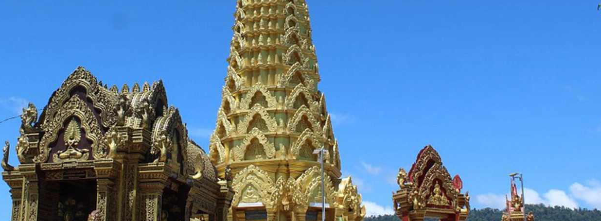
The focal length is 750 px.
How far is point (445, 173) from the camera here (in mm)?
34667

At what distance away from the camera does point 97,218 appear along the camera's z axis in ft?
58.4

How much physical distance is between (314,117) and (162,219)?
20282mm

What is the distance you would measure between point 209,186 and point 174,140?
3.13 meters

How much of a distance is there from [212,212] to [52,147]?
6148mm

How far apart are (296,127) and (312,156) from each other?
5.70 feet

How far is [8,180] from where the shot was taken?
66.4 feet

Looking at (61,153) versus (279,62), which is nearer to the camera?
(61,153)

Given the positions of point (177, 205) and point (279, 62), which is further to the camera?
point (279, 62)

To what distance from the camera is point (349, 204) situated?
39.6 metres

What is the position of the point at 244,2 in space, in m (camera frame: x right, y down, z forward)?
(-3.38, -6.49, 44.90)

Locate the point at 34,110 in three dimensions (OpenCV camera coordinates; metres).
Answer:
(-7.33, 0.00, 20.17)

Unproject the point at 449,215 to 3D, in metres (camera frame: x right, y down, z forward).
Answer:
(6.79, 4.82, 35.11)

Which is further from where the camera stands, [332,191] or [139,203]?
[332,191]

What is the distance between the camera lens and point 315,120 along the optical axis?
1622 inches

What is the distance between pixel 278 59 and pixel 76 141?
77.8 feet

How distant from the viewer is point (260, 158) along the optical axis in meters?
39.9

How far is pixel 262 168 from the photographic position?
39.7 m

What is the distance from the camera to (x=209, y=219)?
944 inches

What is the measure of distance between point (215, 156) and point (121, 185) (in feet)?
72.1

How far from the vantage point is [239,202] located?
38.3m
